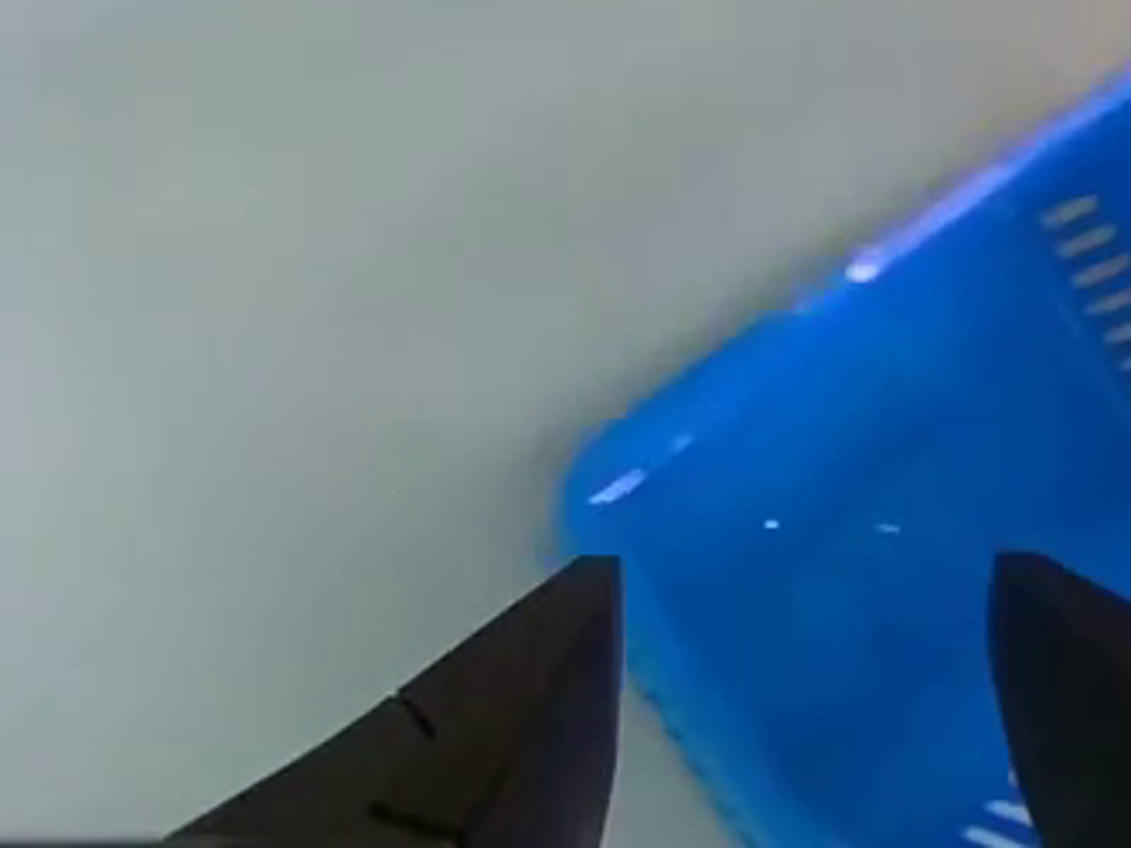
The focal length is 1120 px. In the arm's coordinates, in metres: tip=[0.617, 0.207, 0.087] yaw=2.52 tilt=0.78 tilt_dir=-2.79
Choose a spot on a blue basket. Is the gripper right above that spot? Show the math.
Blue basket: at (1088, 379)
Going straight down, the gripper lands at: (547, 662)
Error right in the image ≈ 0.117 m
Error up in the image ≈ 0.063 m
Image right, in the arm's axes = (cos(yaw), sin(yaw)) = (cos(2.52), sin(2.52)) = (-0.813, 0.582)
Image up, in the arm's axes = (-sin(yaw), cos(yaw)) = (-0.582, -0.813)
Move = error right × image right + error up × image up = 0.117 × (-0.813, 0.582) + 0.063 × (-0.582, -0.813) = (-0.132, 0.017) m
New position = tip + move = (0.617, 0.207) + (-0.132, 0.017) = (0.485, 0.224) m
Distance to move = √((-0.132)² + 0.017²) = 0.133 m
Lined up (within 0.02 m)? 0.133 ≥ 0.02, so no
